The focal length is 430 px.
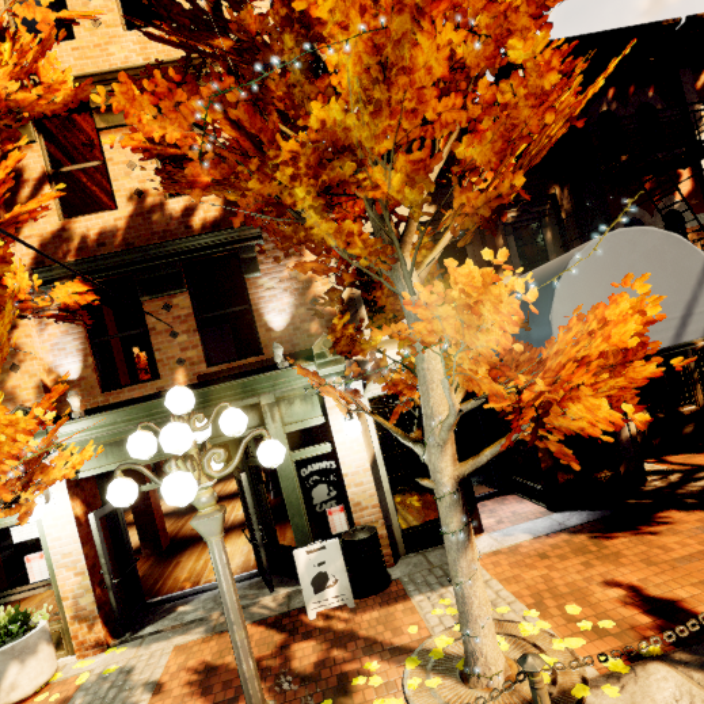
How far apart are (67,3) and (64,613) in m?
10.3

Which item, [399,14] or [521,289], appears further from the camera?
[399,14]

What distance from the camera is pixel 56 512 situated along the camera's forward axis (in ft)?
22.1

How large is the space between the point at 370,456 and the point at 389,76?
605 centimetres

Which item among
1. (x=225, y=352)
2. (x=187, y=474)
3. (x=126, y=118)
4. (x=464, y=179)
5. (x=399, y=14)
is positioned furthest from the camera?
(x=225, y=352)

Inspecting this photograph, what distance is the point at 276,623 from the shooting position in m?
6.44

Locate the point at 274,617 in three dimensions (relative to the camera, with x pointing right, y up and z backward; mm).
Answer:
(-1255, -4290, -6611)

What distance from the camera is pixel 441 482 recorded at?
445 cm

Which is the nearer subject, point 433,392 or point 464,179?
point 433,392

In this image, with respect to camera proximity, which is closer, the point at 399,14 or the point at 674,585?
the point at 399,14

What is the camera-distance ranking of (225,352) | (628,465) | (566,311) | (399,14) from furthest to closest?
(225,352) → (628,465) → (566,311) → (399,14)

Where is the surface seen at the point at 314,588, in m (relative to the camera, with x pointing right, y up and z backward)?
(-0.60, -3.64, -6.39)

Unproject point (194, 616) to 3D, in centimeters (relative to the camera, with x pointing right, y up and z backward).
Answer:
(-274, -460, -706)

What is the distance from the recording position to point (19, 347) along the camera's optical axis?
6.79 meters

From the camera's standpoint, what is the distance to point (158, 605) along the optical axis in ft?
25.5

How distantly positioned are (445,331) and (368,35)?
7.03 ft

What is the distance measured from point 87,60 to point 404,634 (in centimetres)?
1041

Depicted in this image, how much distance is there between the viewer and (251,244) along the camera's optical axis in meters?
7.61

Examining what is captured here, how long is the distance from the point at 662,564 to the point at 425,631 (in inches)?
131

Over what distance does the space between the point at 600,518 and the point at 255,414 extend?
6323 millimetres

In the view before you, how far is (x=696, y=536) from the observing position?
6.40 meters

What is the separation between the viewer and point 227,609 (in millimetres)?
3396

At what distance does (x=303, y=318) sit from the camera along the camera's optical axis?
7.71 meters
